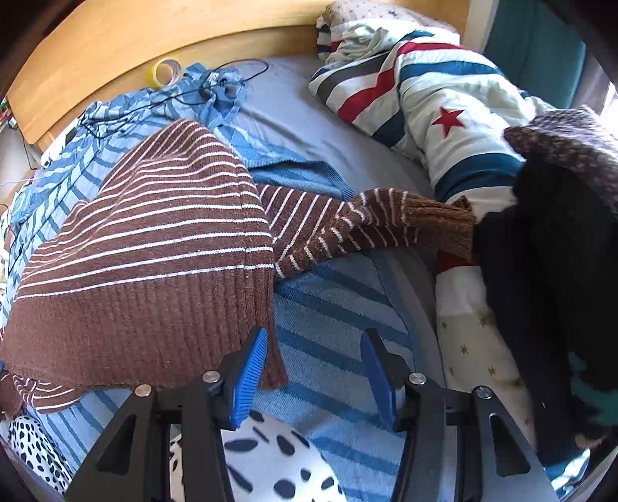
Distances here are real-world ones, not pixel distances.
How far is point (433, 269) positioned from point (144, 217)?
283 millimetres

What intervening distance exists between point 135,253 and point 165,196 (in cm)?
5.9

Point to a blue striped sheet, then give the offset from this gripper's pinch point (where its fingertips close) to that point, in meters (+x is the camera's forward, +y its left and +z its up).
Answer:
[331,332], offset (0.078, -0.018, -0.019)

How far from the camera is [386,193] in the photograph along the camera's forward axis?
19.6 centimetres

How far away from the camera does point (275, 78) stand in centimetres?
38.5

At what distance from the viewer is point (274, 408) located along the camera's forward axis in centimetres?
17.8

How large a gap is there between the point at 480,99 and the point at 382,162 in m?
0.185

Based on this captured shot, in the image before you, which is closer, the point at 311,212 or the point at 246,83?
the point at 311,212

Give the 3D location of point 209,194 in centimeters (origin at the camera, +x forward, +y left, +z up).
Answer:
(18.6, 8.7, 6.6)

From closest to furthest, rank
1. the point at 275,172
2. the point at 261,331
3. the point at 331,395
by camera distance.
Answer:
the point at 261,331 → the point at 331,395 → the point at 275,172

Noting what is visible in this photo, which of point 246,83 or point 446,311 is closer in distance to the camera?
point 446,311

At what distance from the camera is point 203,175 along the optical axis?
0.196m

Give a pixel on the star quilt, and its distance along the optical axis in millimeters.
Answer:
(445,107), 206 millimeters

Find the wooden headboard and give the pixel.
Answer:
(127, 43)

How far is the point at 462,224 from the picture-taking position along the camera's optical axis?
153 mm

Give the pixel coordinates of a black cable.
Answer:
(216, 83)

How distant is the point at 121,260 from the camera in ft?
0.467

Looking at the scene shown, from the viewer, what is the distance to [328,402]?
0.600 feet

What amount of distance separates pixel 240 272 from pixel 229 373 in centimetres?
10.1

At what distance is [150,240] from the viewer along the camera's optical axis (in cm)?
15.5

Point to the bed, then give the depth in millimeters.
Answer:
(309, 128), 319 millimeters

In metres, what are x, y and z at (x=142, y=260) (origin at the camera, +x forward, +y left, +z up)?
(0.149, 0.127, 0.008)
